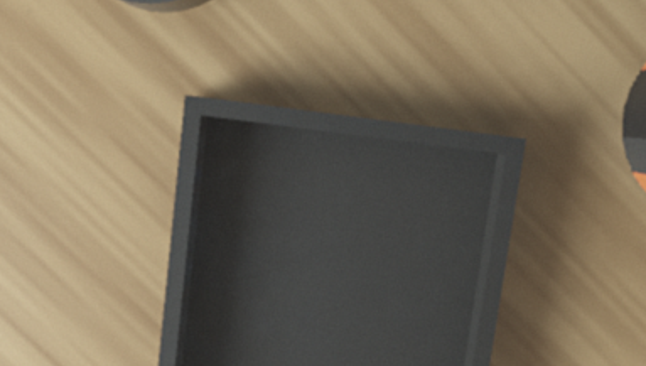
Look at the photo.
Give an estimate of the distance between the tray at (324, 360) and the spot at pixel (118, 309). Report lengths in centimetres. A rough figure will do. 6 cm
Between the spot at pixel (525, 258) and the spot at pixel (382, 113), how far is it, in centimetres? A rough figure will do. 6 cm
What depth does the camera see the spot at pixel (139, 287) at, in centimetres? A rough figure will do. 25 cm
